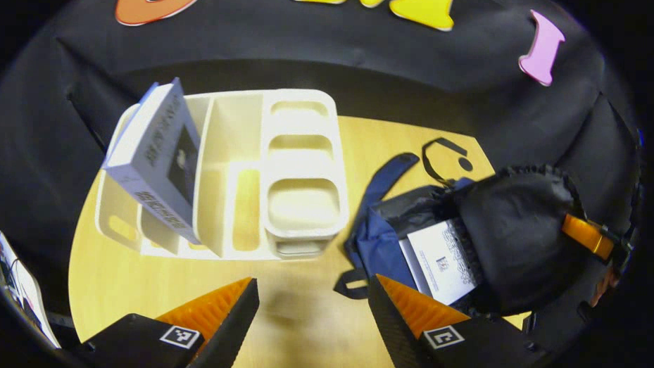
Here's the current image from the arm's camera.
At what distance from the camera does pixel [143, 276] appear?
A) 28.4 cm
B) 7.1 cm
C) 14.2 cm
A
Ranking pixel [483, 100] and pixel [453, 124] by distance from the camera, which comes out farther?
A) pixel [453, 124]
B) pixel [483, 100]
A
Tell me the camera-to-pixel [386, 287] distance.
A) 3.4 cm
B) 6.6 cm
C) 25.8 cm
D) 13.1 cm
D
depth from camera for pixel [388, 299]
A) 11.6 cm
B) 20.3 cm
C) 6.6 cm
A
